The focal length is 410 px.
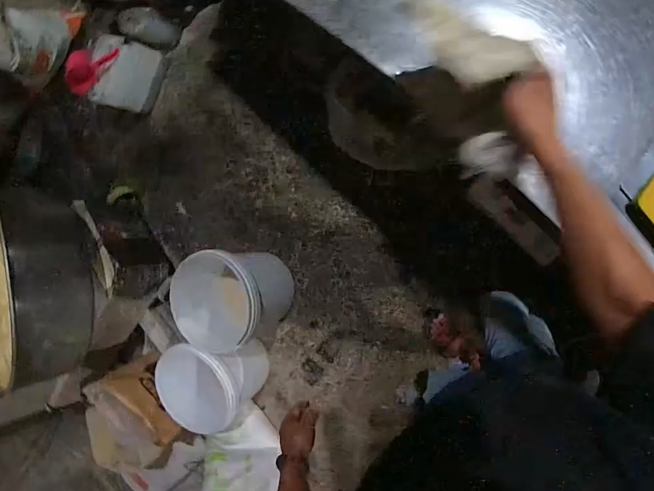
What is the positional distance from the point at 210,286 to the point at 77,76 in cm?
99.1

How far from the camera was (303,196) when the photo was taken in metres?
1.417

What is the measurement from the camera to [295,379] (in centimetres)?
142.6

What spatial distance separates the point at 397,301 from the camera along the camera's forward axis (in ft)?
4.311

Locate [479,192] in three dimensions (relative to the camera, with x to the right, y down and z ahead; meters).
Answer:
(0.372, -0.130, 0.959)

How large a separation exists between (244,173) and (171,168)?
0.354 metres

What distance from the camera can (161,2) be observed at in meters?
1.332

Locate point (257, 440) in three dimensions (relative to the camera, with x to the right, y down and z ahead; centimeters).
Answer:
(-26.2, 66.4, 129.7)

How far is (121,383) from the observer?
1170mm

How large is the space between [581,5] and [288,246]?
1.167m

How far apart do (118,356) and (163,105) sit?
3.437 feet

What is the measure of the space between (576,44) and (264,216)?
45.60 inches

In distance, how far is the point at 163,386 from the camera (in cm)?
121.0

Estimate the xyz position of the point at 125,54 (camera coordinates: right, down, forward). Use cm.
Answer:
(-79.4, -69.5, 129.7)

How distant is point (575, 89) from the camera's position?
1.544 ft

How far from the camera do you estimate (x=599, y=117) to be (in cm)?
46.3

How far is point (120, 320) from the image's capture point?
4.469 feet

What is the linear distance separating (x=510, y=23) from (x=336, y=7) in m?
0.266
